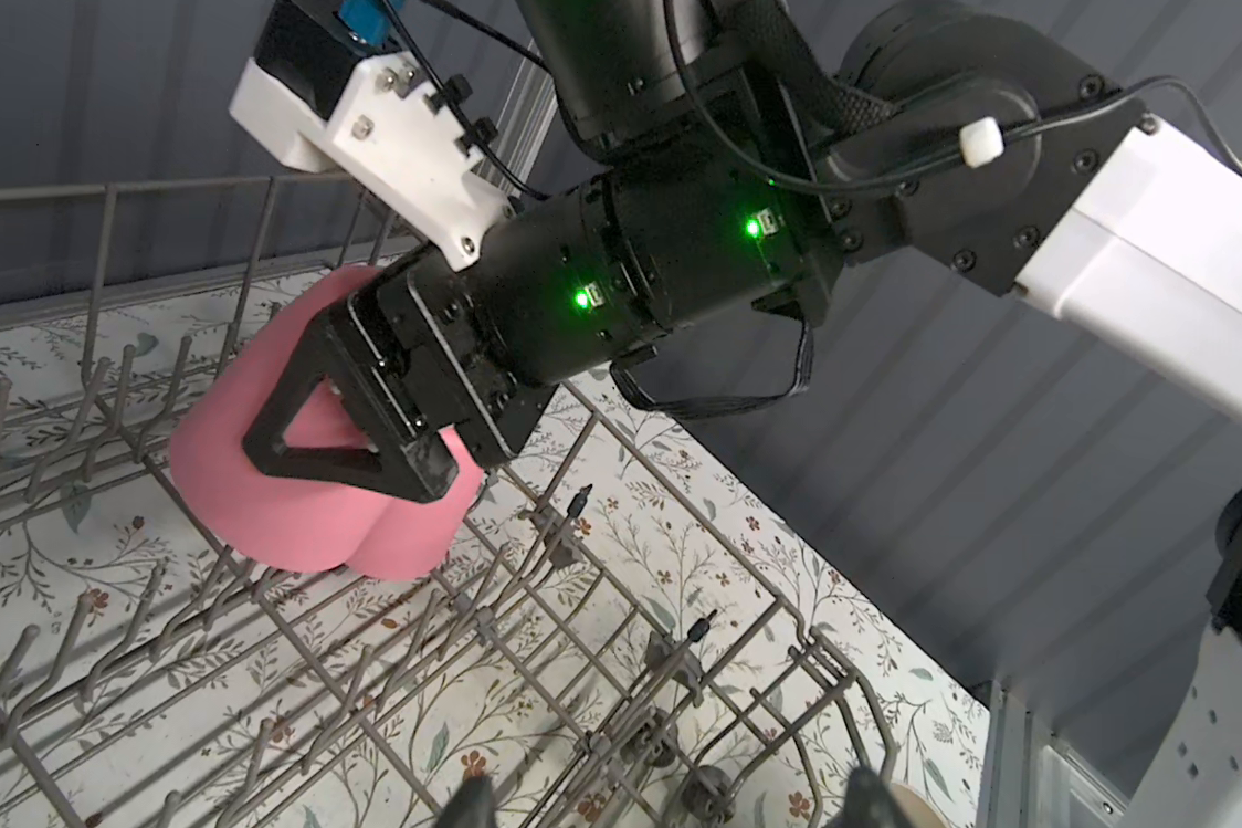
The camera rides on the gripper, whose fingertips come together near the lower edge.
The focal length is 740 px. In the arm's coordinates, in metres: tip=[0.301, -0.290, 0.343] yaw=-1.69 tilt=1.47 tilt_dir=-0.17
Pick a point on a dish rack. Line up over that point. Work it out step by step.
Dish rack: at (95, 748)
Going straight down, the gripper lands: below the image
Error right in the image ≈ -0.130 m
Error up in the image ≈ 0.156 m
Image right, in the arm's axes = (cos(yaw), sin(yaw)) = (cos(-1.69), sin(-1.69)) = (-0.119, -0.993)
Image up, in the arm's axes = (-sin(yaw), cos(yaw)) = (0.993, -0.119)
Move = error right * image right + error up * image up = -0.130 * (-0.119, -0.993) + 0.156 * (0.993, -0.119) = (0.170, 0.111) m
Goal = tip + move = (0.301, -0.290) + (0.170, 0.111) = (0.471, -0.179) m
Length of the move = sqrt(0.170^2 + 0.111^2) = 0.203 m
Already lined up (within 0.02 m)? 0.203 >= 0.02, so no
